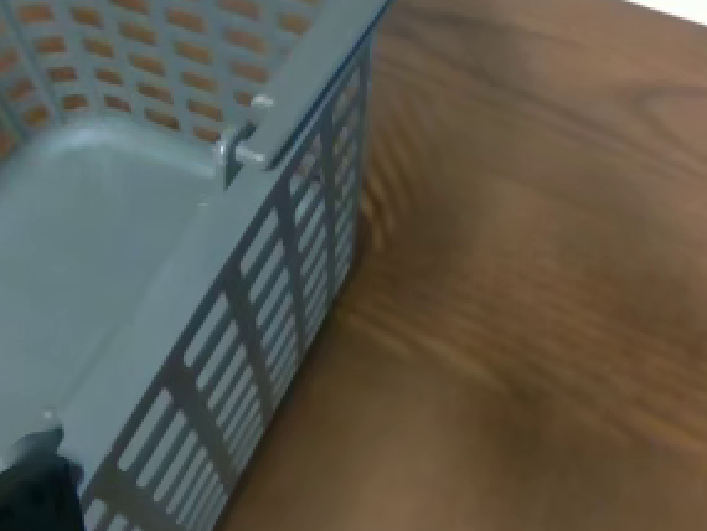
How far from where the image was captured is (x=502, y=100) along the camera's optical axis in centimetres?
58.6

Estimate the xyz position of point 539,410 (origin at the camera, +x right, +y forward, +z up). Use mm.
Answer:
(111, 473, -86)

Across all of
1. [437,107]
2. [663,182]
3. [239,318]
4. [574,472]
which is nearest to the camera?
[239,318]

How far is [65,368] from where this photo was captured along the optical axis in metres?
0.497

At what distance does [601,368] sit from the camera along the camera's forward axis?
48.1 cm

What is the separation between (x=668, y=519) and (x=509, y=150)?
0.871 feet

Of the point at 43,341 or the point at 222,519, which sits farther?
the point at 43,341

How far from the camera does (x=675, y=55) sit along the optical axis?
0.596 m

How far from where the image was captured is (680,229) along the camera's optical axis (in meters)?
0.521

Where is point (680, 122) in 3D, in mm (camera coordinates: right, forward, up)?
(242, 565, 105)

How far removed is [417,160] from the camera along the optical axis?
0.567m

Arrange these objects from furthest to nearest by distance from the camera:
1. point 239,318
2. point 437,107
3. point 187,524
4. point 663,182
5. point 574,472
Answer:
point 437,107 > point 663,182 > point 574,472 > point 187,524 > point 239,318

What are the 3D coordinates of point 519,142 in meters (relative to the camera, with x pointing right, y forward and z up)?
(0.120, 0.567, 0.088)

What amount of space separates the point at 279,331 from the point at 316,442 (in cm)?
13.2

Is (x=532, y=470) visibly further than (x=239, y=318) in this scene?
Yes

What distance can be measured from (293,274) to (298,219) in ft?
0.121

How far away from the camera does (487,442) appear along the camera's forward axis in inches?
18.34

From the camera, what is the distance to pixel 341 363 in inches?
19.58

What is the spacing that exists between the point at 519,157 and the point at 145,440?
37.9 cm

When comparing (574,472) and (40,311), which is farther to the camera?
(40,311)

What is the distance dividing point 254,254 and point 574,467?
0.855ft

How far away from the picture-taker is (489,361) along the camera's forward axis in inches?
19.28

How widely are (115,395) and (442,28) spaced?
1.621 ft
